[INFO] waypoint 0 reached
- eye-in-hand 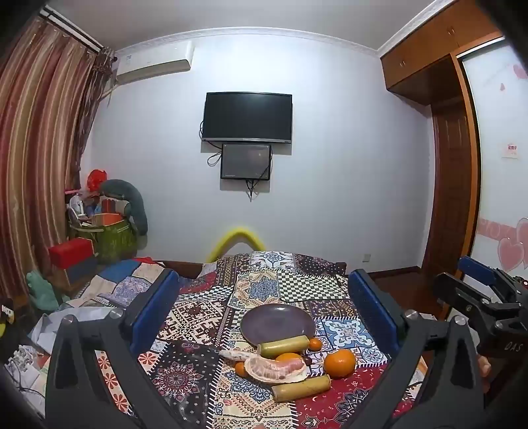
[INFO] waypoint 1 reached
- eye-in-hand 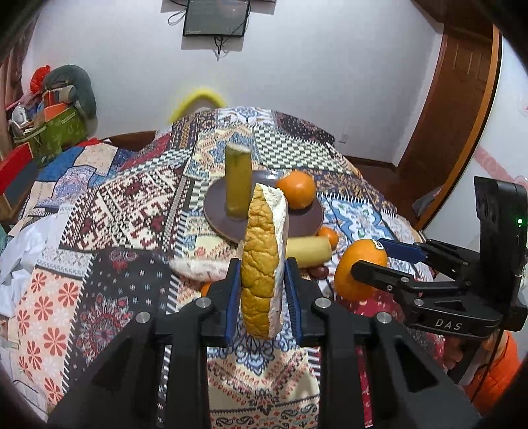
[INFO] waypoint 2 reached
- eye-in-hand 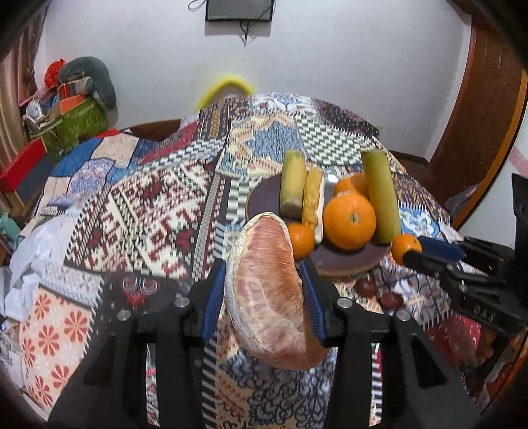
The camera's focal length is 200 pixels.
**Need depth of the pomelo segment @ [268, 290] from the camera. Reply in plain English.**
The pomelo segment @ [268, 290] has a depth from the camera of 0.10 m.

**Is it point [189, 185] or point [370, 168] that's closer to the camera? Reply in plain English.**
For point [189, 185] versus point [370, 168], closer to the camera is point [370, 168].

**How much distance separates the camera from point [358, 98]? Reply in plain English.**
Point [358, 98] sits 1.28 m from the camera.

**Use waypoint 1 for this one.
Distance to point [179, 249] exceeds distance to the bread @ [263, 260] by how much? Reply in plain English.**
Compared with the bread @ [263, 260], point [179, 249] is farther from the lens by 0.14 m.

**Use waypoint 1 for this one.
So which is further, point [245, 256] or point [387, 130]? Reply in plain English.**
Between point [245, 256] and point [387, 130], the object deeper in the scene is point [387, 130].

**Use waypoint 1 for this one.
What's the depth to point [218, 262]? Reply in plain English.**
The z-distance from the camera to point [218, 262] is 0.20 m.

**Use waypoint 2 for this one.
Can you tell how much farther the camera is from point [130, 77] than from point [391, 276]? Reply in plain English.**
Relative to the camera, point [130, 77] is deeper than point [391, 276] by 0.73 m.

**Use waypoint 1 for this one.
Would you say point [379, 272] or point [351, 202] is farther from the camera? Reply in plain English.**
Of point [379, 272] and point [351, 202], the one farther from the camera is point [351, 202].

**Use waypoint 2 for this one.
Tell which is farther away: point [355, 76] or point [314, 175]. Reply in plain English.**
Ranking point [355, 76] and point [314, 175] by depth, the farther comes out as point [355, 76].

